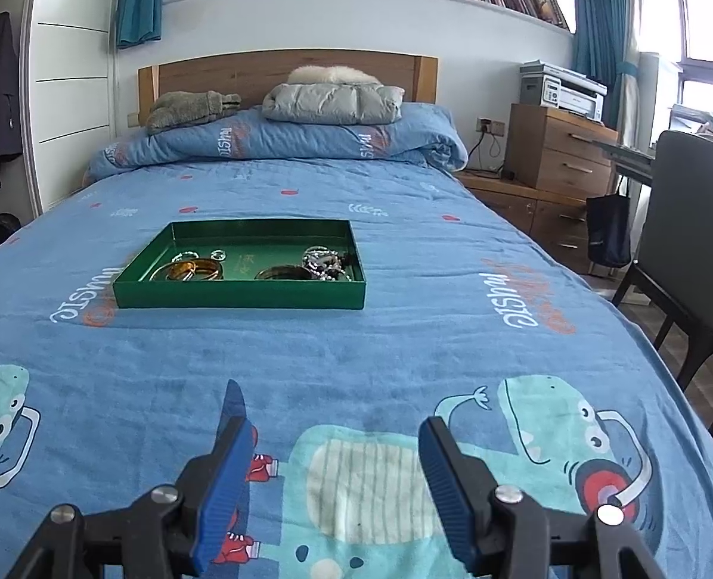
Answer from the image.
Q1. Under 16 cm from the camera, the point at (521, 394)?
A1. no

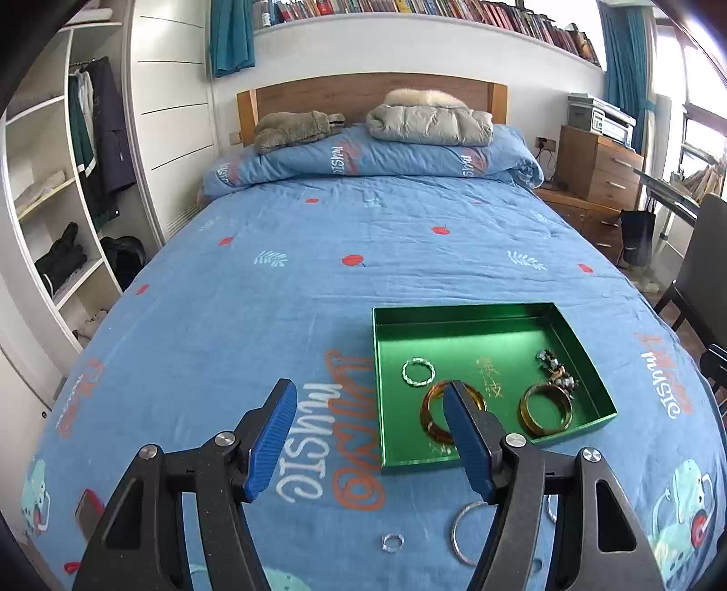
Q2. Under 26 cm from the camera, the point at (143, 331)?
A2. no

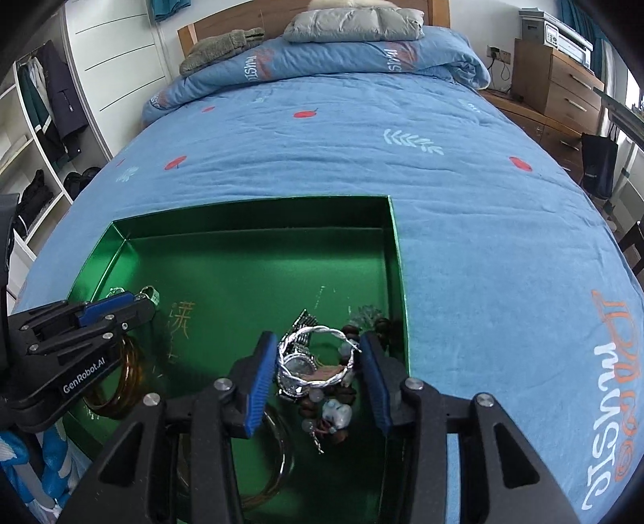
Q3. Under 30 cm from the camera, the point at (203, 238)?
A3. yes

